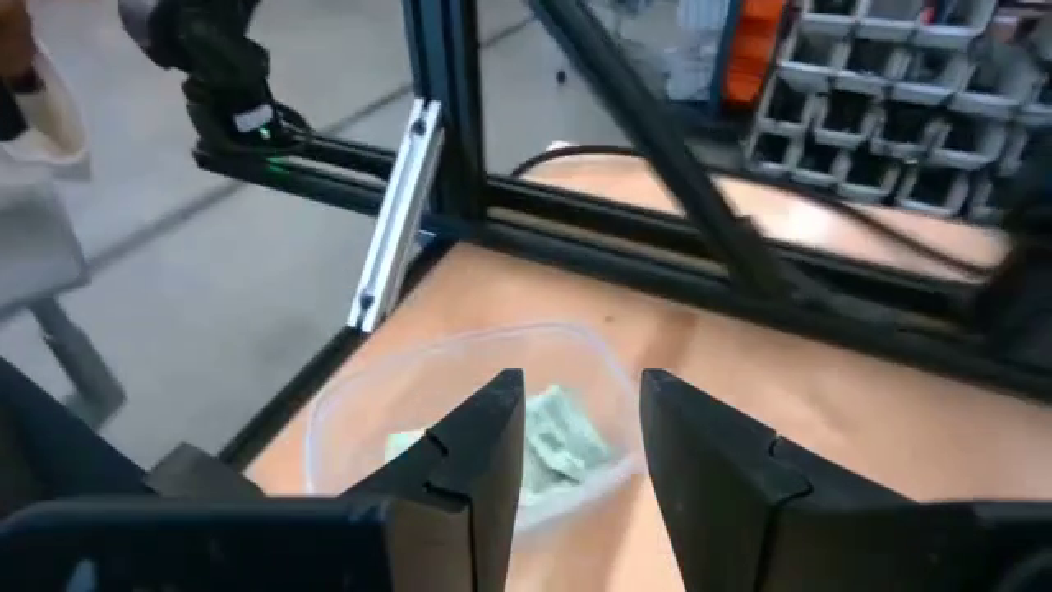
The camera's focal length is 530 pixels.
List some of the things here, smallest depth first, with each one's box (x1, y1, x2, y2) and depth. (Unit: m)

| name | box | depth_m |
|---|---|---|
| light green cloth | [385, 385, 615, 506] | 0.255 |
| clear plastic container | [304, 324, 644, 534] | 0.284 |
| gray plastic crate | [950, 43, 1044, 122] | 1.475 |
| gray plastic crate | [891, 49, 975, 107] | 1.532 |
| gray plastic crate | [777, 28, 851, 92] | 1.646 |
| gray plastic crate | [870, 105, 948, 163] | 1.659 |
| gray plastic crate | [894, 166, 970, 217] | 1.695 |
| gray plastic crate | [814, 92, 883, 150] | 1.720 |
| gray plastic crate | [833, 151, 901, 204] | 1.763 |
| gray plastic crate | [753, 74, 824, 138] | 1.795 |
| gray plastic crate | [789, 141, 842, 187] | 1.811 |
| gray plastic crate | [743, 133, 802, 176] | 1.882 |

